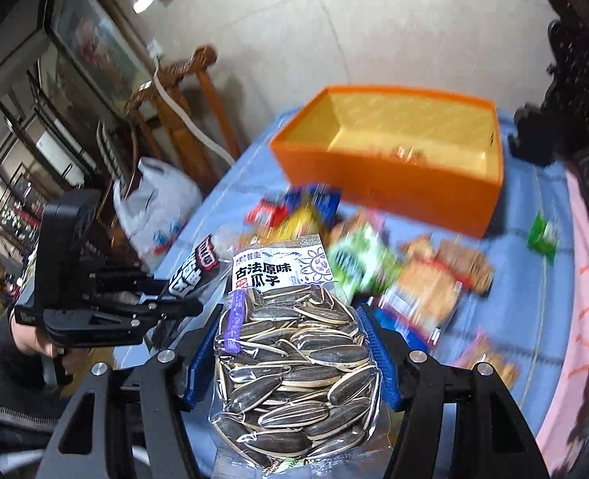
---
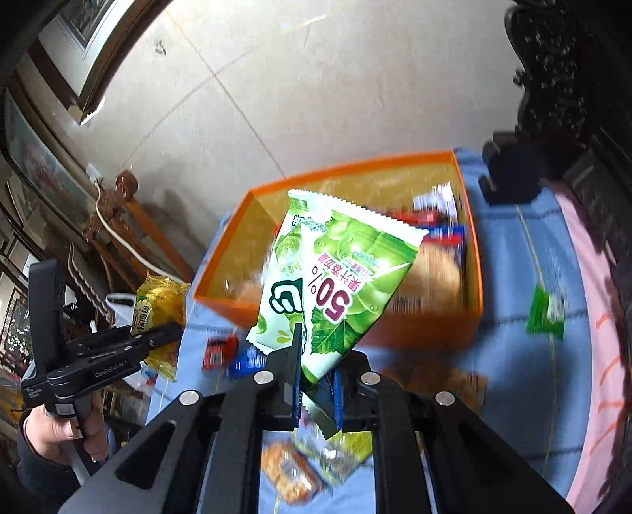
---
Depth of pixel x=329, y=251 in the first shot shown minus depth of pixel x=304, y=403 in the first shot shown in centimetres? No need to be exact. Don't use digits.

Twenty-one centimetres

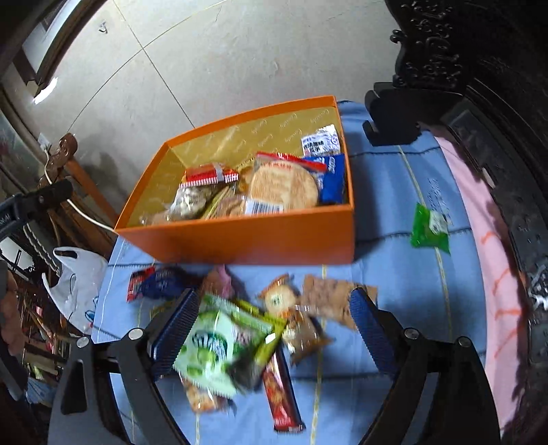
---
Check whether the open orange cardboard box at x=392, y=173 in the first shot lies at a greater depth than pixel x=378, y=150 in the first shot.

No

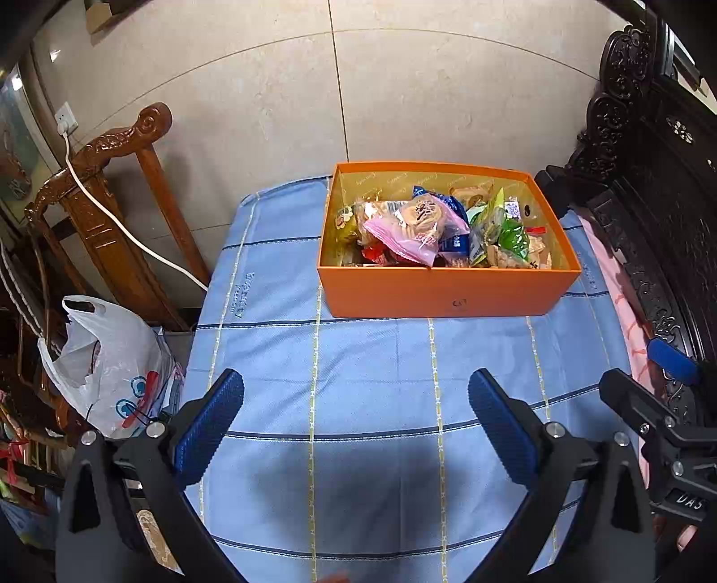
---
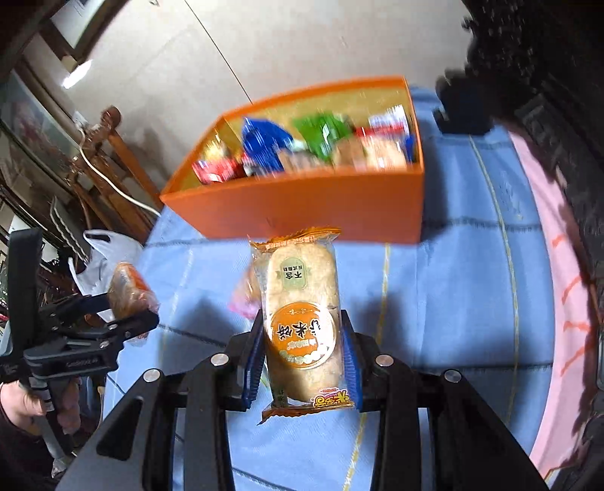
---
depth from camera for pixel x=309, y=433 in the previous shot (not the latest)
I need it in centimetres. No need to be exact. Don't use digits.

Thirty centimetres

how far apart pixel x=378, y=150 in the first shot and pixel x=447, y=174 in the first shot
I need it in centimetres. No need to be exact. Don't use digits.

Twenty-three centimetres

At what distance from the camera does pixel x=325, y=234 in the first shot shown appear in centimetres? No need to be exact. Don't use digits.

Thirty-two centimetres

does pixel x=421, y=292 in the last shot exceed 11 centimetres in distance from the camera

Yes

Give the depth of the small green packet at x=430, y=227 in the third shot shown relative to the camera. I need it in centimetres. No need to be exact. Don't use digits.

Twenty centimetres

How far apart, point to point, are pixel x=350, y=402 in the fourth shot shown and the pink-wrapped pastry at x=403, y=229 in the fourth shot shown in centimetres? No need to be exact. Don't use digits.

Twenty-one centimetres

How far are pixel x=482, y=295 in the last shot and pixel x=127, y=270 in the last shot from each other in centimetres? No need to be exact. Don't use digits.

Thirty-six centimetres

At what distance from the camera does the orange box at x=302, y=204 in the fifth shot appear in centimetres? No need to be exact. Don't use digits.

Twenty-two centimetres

